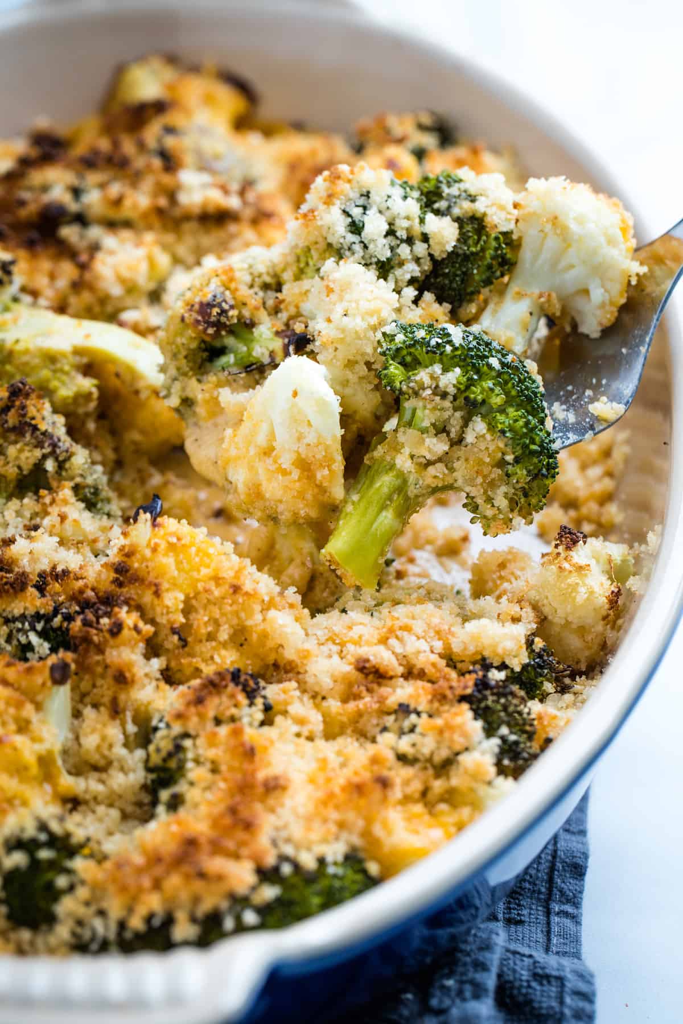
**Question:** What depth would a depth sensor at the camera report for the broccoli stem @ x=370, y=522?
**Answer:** about 11.2 inches

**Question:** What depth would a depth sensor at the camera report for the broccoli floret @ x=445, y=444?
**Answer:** about 11.1 inches

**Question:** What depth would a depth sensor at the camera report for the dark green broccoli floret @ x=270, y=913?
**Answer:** about 9.3 inches

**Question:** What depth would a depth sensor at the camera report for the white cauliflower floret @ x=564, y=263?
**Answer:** about 12.0 inches

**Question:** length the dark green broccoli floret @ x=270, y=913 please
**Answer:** about 1.6 inches

